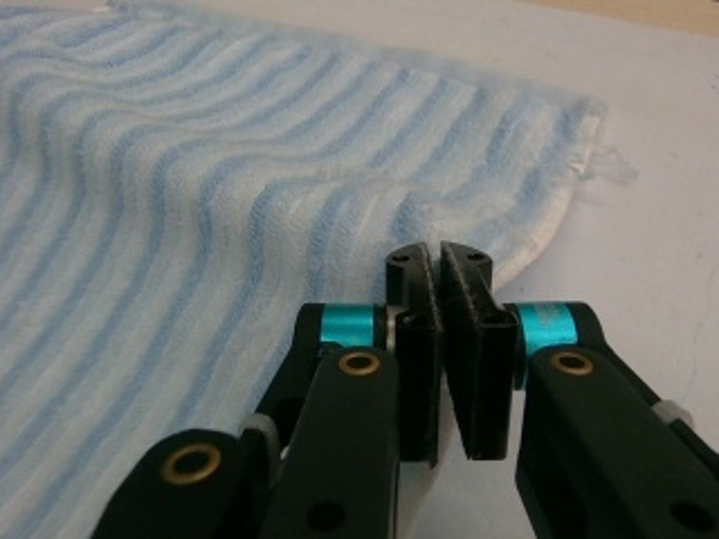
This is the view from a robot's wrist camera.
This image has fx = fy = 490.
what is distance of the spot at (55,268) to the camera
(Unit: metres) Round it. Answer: 0.17 m
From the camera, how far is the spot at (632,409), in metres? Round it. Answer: 0.06 m
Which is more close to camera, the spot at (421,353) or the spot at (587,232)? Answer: the spot at (421,353)
